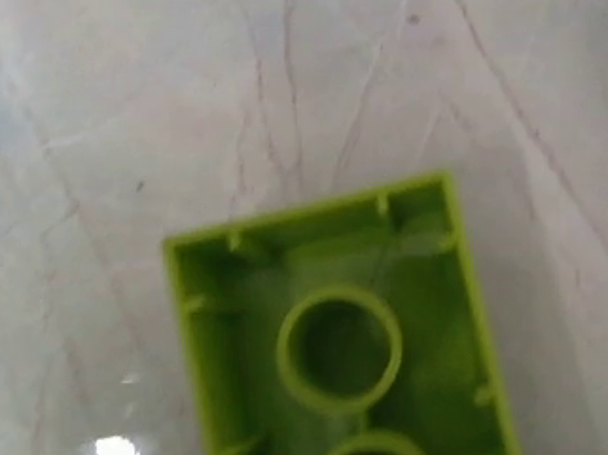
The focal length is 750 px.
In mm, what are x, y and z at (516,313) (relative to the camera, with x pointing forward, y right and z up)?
(95, 28, -11)

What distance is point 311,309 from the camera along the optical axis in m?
0.081

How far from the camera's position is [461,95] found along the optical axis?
0.101 meters

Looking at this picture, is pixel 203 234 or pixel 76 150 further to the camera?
pixel 76 150

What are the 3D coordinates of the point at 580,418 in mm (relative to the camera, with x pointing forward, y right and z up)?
(92, 36, -25)

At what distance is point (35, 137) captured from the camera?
0.110 m

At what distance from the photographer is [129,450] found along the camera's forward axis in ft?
0.331

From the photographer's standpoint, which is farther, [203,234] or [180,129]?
[180,129]

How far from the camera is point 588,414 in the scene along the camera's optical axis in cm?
9.2

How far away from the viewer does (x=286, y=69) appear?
105 millimetres

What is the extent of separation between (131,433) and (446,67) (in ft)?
0.213

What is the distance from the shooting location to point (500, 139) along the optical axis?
0.324ft

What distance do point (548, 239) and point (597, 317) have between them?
0.012m

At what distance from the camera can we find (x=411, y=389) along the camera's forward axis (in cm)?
9.4

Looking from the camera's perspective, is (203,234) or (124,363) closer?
(203,234)

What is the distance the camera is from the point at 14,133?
11.0 cm

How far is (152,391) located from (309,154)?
0.038 metres

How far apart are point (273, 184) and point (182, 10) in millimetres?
28

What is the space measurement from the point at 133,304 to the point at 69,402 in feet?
0.052

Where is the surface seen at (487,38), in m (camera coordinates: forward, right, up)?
(0.101, 0.025, 0.026)

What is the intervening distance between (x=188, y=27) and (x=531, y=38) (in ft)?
0.156
